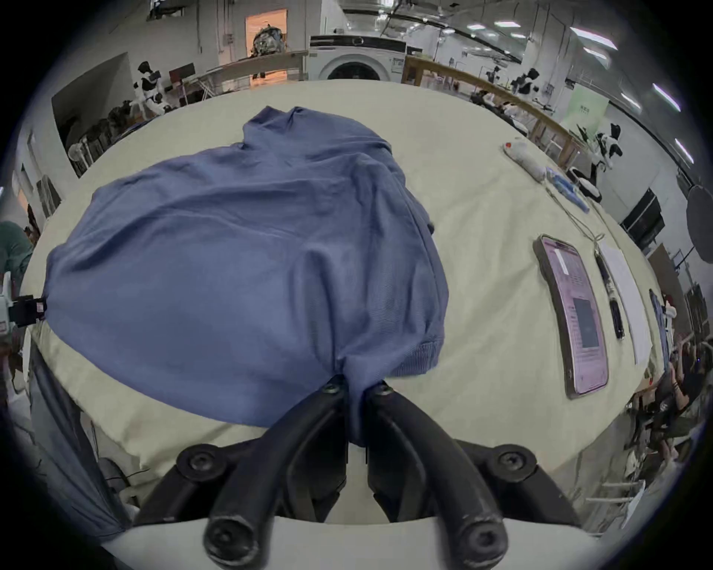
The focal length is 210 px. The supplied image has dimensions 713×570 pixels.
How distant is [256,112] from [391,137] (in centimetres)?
30.4

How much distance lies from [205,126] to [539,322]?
639 millimetres

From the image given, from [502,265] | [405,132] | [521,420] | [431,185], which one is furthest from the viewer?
[405,132]

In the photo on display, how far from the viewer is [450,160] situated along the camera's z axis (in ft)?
0.763

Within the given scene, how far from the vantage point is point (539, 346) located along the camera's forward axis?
11.7 cm

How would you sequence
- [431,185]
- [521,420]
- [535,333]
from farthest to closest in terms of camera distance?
[431,185]
[535,333]
[521,420]

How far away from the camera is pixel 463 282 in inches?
5.54

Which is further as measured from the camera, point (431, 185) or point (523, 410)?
point (431, 185)

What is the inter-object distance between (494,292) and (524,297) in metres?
0.032

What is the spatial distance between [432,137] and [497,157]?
5.07 inches

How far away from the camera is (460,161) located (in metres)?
0.237

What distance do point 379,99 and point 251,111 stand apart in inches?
12.33

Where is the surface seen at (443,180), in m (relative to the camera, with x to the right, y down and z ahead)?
(0.096, -0.115, 0.203)

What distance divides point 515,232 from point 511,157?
27.3 centimetres

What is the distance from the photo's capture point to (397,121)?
0.983 ft

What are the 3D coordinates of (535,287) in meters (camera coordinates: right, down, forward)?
(0.156, 0.002, 0.140)

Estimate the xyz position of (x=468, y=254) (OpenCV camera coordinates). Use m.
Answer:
(0.090, -0.025, 0.153)

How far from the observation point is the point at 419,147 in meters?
0.245

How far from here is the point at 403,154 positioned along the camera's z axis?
0.745 ft

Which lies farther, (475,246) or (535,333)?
(475,246)

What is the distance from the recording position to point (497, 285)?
13.9 cm

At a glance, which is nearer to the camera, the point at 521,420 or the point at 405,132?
the point at 521,420

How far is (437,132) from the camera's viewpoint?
291mm
